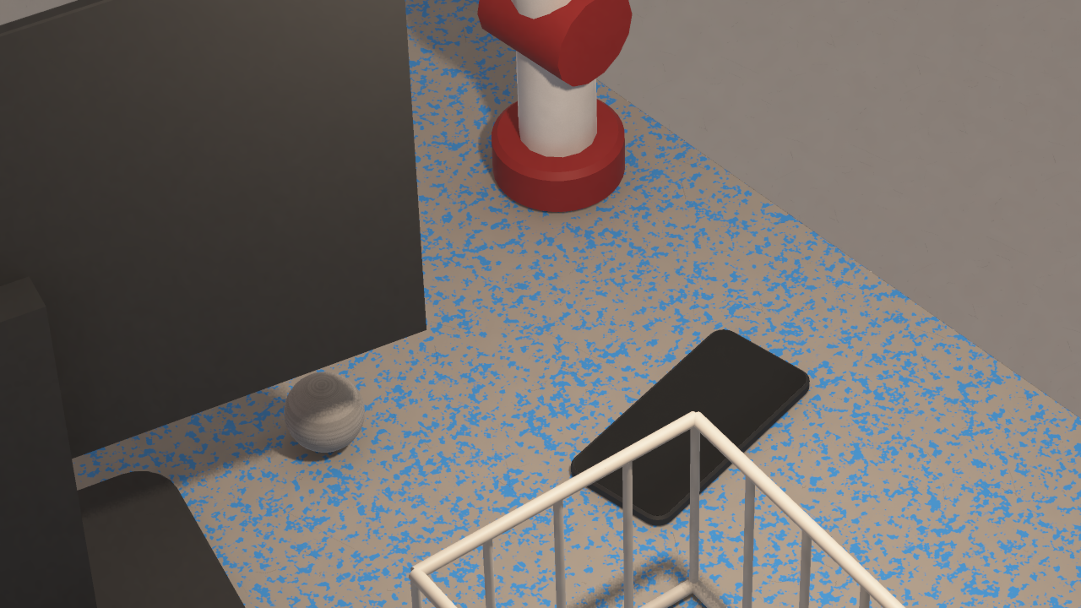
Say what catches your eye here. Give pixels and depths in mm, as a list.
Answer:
- ball (324, 412): 2169 mm

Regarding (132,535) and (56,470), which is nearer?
(56,470)

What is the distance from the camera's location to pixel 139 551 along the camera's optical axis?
213.8 cm

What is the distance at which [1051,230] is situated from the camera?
11.071ft

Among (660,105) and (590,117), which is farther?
(660,105)

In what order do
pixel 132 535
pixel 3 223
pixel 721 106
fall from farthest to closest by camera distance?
pixel 721 106 > pixel 132 535 > pixel 3 223

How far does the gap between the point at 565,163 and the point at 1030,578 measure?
1.378 ft

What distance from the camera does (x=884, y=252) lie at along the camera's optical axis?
3360 millimetres

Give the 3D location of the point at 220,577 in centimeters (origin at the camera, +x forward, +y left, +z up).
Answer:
(212.3, 18.5, -15.8)

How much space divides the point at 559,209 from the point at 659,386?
0.170 metres

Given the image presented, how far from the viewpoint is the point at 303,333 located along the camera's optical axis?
6.700ft

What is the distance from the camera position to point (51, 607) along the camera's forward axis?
2.054 m

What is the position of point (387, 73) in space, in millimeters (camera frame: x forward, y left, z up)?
(1941, 81, 122)

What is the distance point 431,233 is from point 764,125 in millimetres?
1191

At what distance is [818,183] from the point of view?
3427 millimetres

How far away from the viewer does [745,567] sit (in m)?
2.042

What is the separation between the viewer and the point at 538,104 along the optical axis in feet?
7.556

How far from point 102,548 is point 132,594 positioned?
0.041 m
